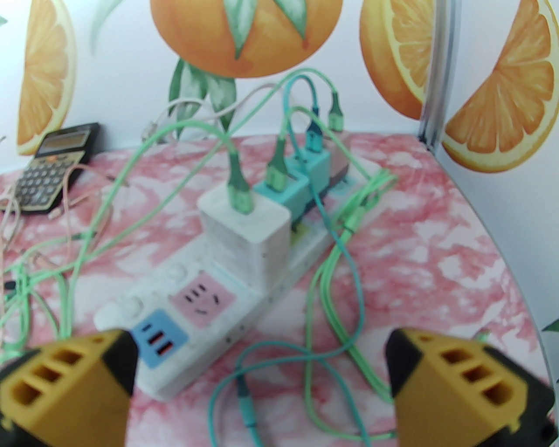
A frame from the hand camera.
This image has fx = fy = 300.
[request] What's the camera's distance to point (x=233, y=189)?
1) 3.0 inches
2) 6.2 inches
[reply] 2) 6.2 inches
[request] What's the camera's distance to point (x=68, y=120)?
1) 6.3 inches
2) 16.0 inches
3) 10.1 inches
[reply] 2) 16.0 inches
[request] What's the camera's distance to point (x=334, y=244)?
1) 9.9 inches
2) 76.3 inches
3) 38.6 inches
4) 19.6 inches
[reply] 1) 9.9 inches
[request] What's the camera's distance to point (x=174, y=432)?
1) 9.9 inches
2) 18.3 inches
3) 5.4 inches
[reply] 3) 5.4 inches
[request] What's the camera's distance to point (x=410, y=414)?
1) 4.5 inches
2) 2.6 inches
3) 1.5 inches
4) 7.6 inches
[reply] 2) 2.6 inches
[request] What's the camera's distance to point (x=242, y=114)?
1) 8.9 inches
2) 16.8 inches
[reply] 2) 16.8 inches
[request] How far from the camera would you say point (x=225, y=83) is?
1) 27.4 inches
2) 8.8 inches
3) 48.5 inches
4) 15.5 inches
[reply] 4) 15.5 inches
